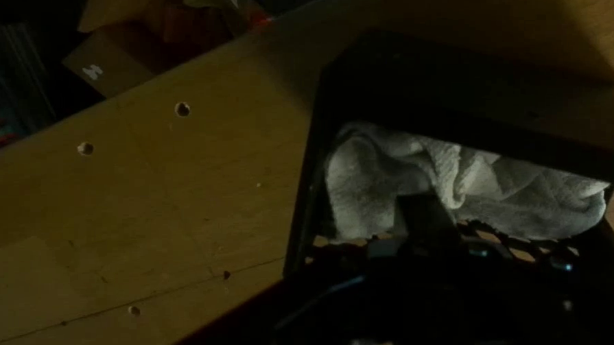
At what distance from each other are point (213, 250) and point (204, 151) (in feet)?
0.24

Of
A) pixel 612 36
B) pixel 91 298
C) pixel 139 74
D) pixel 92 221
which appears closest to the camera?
pixel 612 36

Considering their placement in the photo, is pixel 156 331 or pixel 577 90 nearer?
pixel 577 90

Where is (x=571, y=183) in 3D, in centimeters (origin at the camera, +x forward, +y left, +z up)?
(20.9, -11.2, -0.5)

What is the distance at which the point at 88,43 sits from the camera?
3.604 feet

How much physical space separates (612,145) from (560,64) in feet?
0.41

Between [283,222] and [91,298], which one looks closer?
[283,222]

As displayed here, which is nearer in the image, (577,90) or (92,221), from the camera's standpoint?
(577,90)

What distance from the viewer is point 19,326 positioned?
0.44m

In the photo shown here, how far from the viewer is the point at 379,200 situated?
0.651ft

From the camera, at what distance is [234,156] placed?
32.7 centimetres

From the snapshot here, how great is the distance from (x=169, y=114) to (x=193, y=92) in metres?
0.02

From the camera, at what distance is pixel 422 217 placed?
147mm

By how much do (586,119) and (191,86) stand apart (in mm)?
225

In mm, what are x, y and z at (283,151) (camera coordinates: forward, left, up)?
(316, 15, 13)

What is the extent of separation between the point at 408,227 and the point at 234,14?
0.99m

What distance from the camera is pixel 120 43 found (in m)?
1.14

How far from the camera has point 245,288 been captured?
0.36 metres

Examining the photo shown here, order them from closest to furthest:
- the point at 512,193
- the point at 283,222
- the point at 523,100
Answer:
the point at 523,100 < the point at 512,193 < the point at 283,222

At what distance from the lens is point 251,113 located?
1.025 feet

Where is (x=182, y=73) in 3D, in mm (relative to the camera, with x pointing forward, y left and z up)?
(314, 77, 62)

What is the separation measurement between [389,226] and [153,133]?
0.638 feet

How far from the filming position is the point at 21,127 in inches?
52.65
